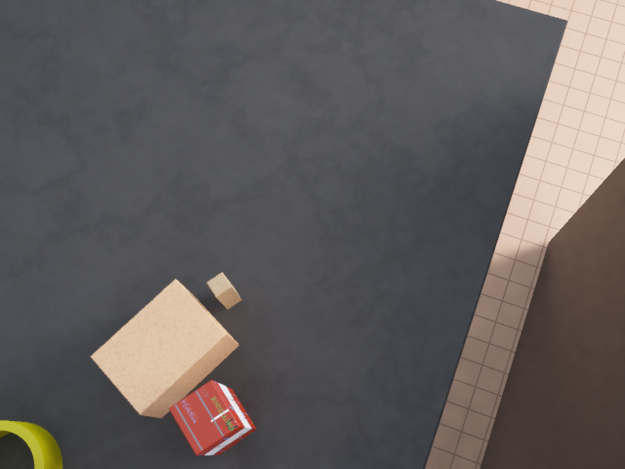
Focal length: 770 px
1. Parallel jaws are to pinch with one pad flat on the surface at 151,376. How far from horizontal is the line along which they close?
90°
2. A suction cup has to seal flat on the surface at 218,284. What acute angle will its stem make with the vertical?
0°
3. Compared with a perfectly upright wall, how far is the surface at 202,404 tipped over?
90°
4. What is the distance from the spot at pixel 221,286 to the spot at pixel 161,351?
8.3 cm
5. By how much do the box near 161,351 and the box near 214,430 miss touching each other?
2.1 cm
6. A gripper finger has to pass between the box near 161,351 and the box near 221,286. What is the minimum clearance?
1.6 cm
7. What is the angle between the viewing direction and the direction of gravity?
16°
